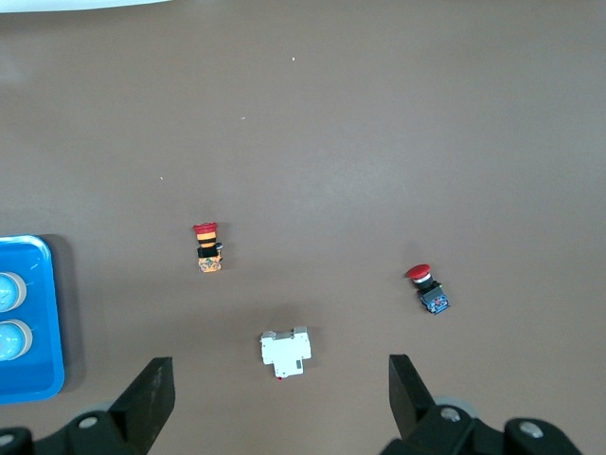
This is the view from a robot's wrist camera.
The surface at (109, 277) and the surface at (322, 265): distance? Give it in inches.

14.0 in

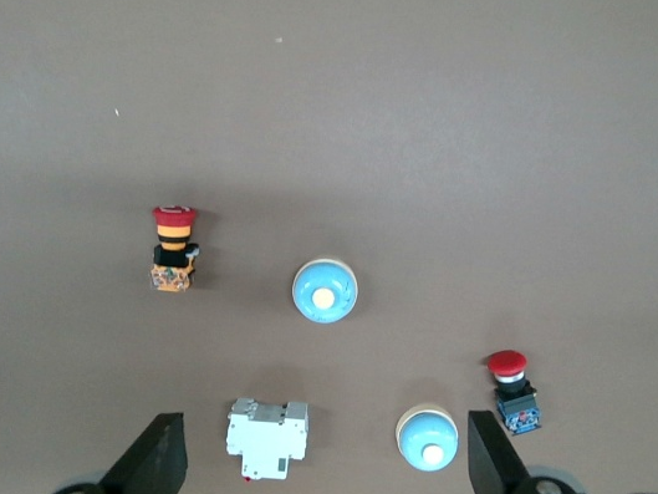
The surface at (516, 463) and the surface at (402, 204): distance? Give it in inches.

14.5 in

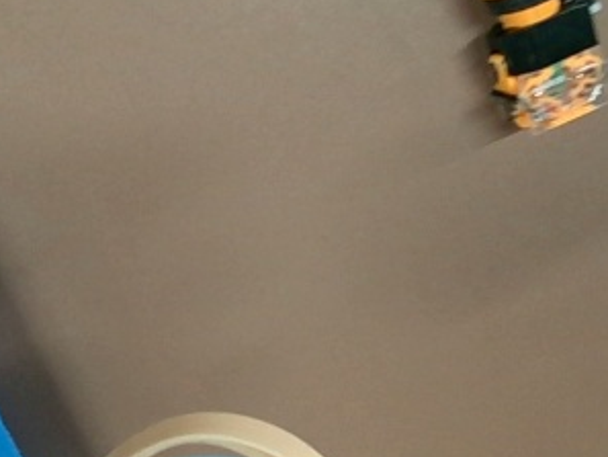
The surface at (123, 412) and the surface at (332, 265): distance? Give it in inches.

4.3 in

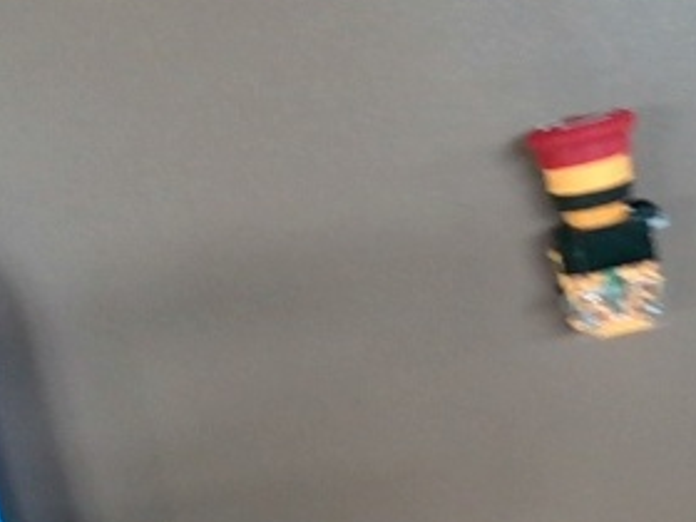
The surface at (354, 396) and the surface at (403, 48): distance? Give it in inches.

5.3 in

